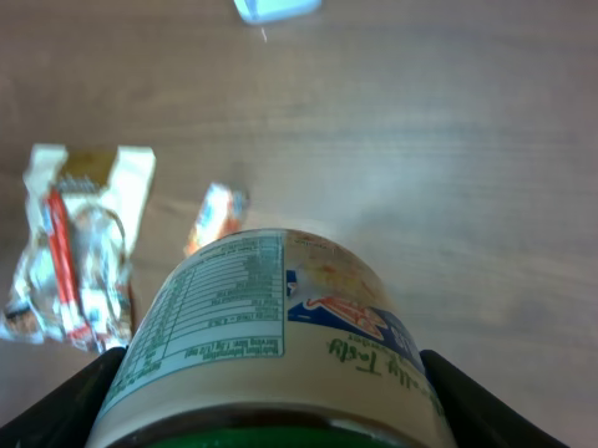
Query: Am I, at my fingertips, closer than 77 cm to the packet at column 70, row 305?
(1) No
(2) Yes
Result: (2)
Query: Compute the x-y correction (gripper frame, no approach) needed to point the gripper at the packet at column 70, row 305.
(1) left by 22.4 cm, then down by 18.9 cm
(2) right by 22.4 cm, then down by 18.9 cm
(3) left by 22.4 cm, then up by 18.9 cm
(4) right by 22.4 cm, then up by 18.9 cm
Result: (1)
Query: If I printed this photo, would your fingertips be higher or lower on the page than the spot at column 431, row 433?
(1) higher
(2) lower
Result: (1)
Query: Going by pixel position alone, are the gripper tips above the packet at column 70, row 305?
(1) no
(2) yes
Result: (1)
